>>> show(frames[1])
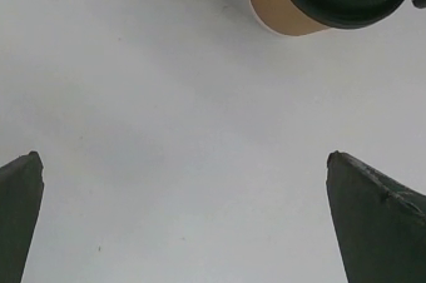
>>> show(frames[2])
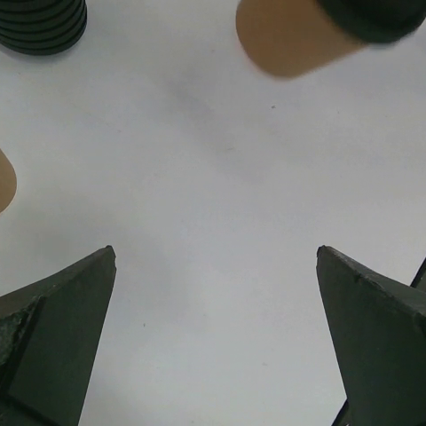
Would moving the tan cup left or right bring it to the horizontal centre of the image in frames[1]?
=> left
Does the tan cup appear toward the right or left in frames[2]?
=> right
